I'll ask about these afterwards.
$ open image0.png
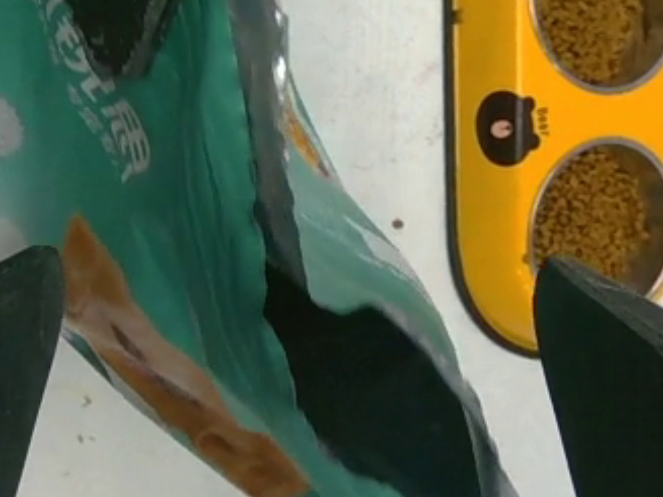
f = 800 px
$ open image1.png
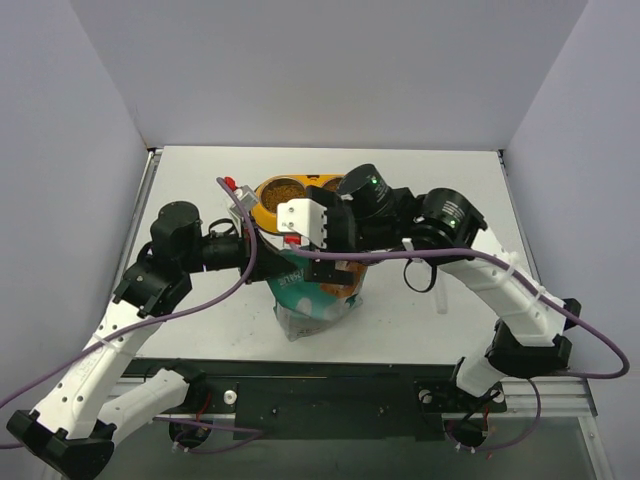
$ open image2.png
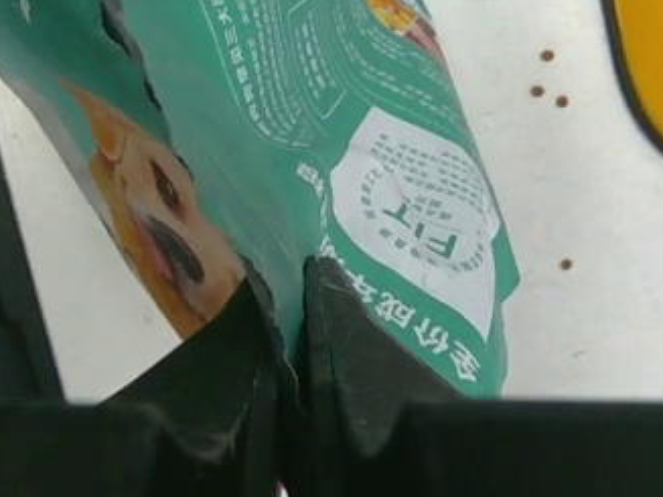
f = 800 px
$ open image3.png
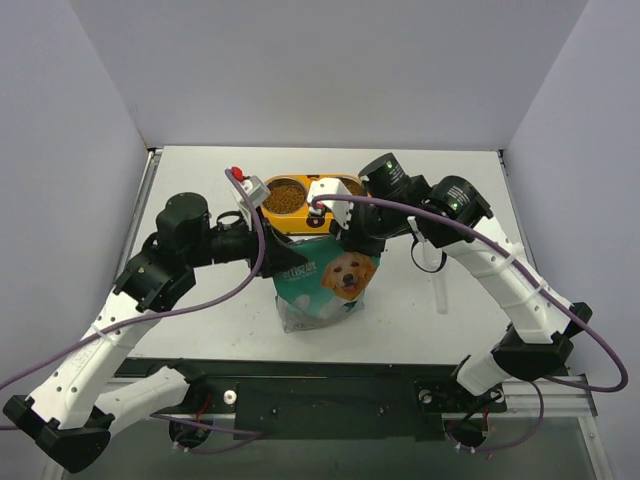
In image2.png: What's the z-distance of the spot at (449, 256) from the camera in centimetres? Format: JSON {"value_cm": 19.6}
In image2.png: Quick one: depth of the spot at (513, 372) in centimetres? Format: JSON {"value_cm": 51.5}
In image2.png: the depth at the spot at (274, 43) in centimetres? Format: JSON {"value_cm": 19.7}
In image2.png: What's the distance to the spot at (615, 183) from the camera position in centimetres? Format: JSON {"value_cm": 49.5}
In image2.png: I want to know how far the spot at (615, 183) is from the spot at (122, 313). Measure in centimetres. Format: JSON {"value_cm": 30.8}
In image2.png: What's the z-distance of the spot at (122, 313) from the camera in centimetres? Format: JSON {"value_cm": 46.6}
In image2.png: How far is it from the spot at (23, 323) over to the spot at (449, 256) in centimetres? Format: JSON {"value_cm": 34.0}
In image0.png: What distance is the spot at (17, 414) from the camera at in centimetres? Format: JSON {"value_cm": 12.8}
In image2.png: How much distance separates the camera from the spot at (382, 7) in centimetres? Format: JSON {"value_cm": 28.4}
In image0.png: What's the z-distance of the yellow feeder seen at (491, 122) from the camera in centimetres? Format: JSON {"value_cm": 55.0}
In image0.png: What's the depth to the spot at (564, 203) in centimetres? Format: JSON {"value_cm": 57.2}
